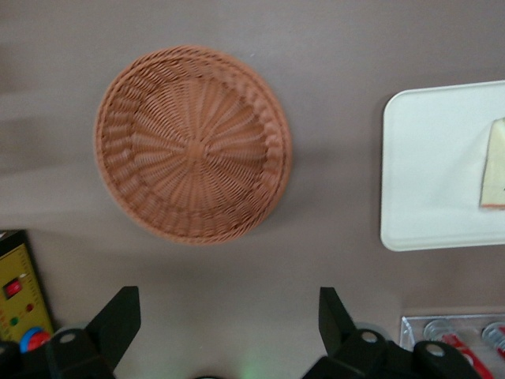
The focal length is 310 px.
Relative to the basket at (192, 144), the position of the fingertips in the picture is lower.
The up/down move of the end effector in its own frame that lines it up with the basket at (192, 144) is 7.5 cm up.
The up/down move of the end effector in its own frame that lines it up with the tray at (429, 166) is 4.1 cm up.
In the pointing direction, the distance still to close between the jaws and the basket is 34.0 cm.
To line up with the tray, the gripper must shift right.
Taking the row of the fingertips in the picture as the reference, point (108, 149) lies above it.
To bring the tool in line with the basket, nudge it left.
